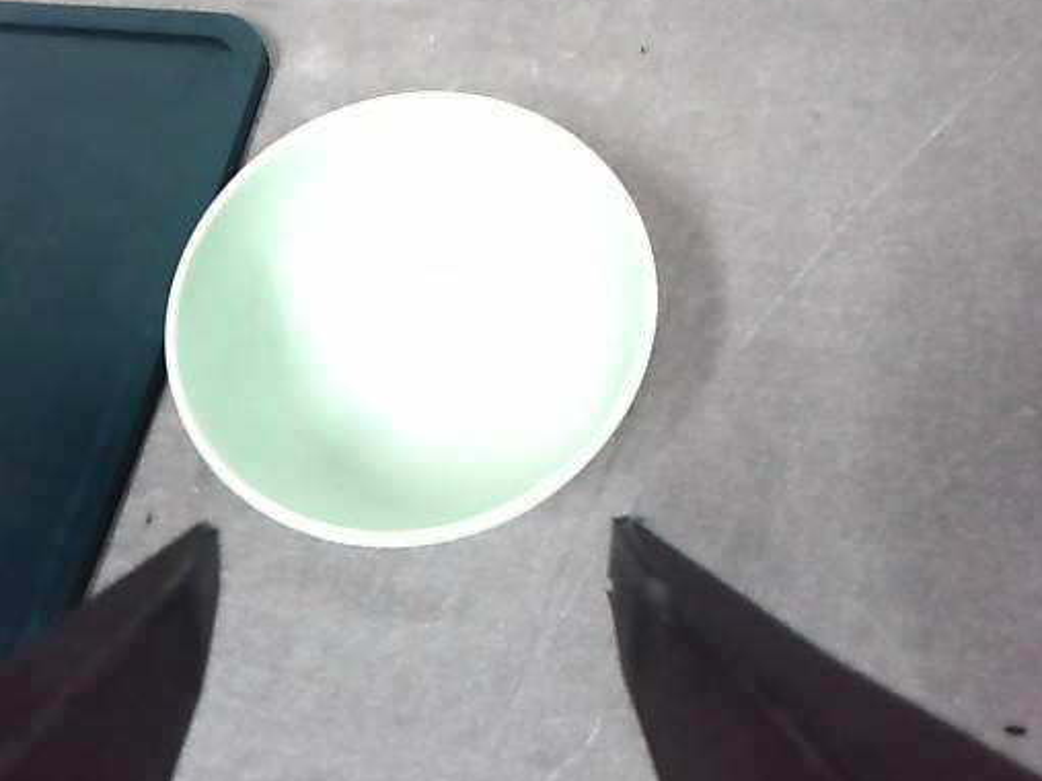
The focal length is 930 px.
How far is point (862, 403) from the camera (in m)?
0.27
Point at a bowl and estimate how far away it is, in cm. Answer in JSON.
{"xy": [414, 311], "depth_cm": 31.6}
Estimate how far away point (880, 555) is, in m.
0.26
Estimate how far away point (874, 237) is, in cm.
29.3
